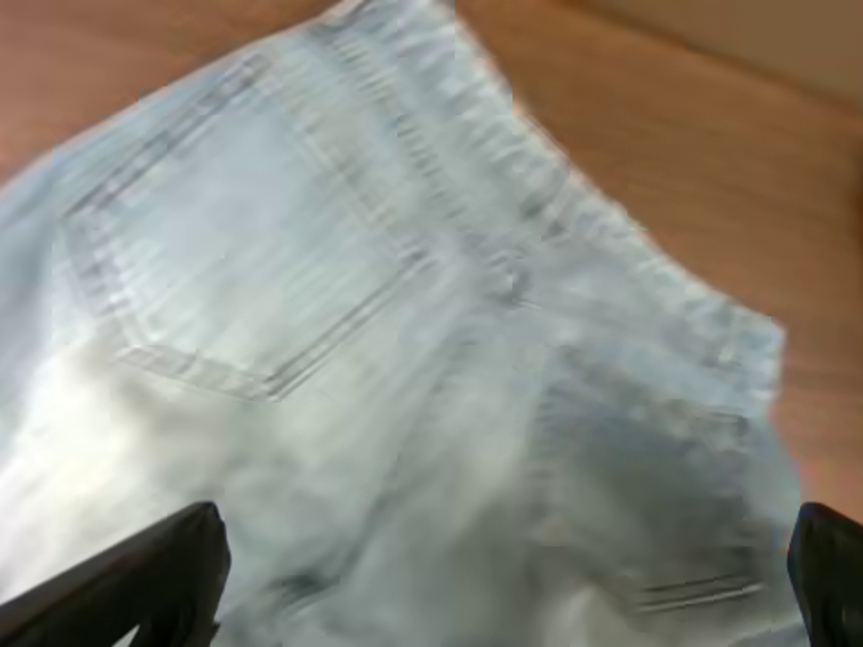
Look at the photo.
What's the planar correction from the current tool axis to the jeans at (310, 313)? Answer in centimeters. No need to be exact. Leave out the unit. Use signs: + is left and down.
[+10, +5]
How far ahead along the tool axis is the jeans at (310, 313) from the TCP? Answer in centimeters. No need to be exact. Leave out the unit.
19
